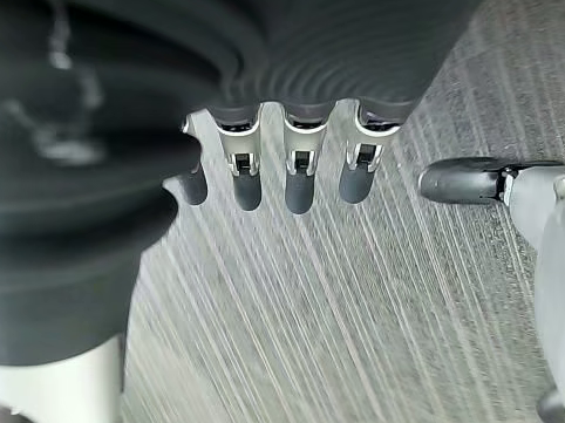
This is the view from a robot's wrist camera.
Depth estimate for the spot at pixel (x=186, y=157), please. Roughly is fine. 7 centimeters
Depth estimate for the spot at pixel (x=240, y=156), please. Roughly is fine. 16 centimeters
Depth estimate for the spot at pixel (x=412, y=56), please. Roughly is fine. 8 centimeters
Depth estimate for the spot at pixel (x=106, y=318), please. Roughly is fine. 6 centimeters
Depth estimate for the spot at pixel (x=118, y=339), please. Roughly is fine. 6 centimeters
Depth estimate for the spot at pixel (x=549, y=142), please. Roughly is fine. 53 centimeters
